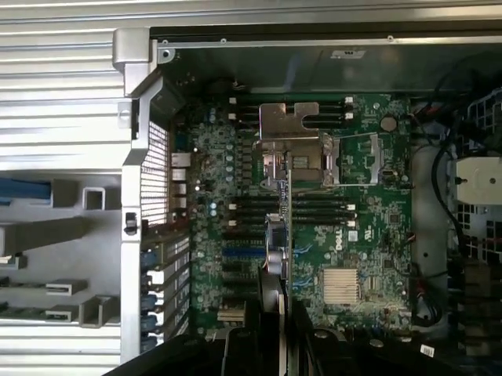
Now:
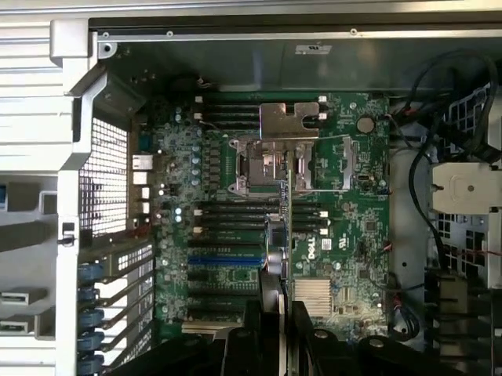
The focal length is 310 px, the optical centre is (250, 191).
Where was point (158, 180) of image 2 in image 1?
[193, 177]
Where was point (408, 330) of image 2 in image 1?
[430, 316]
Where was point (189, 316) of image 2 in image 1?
[224, 304]
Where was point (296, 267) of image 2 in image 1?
[324, 258]
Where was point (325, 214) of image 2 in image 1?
[353, 207]
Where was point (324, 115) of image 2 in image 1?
[350, 115]
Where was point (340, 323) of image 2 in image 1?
[366, 310]
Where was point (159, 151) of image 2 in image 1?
[195, 149]
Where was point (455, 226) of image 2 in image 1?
[475, 218]
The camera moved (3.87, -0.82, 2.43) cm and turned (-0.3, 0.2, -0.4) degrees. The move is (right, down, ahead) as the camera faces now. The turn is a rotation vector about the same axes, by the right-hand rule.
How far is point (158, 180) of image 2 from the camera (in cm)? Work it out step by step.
In image 1: (193, 177)
Lens distortion: small
With the camera's turn undone = (193, 177) rotated by (0.3, -0.2, 0.4) degrees = (192, 175)
Shift in x = 192 − 158 = 34 px
Pixels from centre = 192 − 250 = -58 px
Depth = (focal length × move right − pixels from centre × move ahead) / shift = (310 × 3.87 − (-58) × 2.43) / 34 = (1199.7 − (-140.94)) / 34 = 1340.64 / 34 = 39.4 cm
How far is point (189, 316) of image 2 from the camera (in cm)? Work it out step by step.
In image 1: (224, 304)
Lens distortion: small
With the camera's turn undone = (224, 304) rotated by (0.3, -0.2, 0.4) degrees = (222, 302)
Shift in x = 222 − 189 = 33 px
Pixels from centre = 222 − 250 = -28 px
Depth = (focal length × move right − pixels from centre × move ahead) / shift = (310 × 3.87 − (-28) × 2.43) / 33 = (1199.7 − (-68.04)) / 33 = 1267.74 / 33 = 38.4 cm
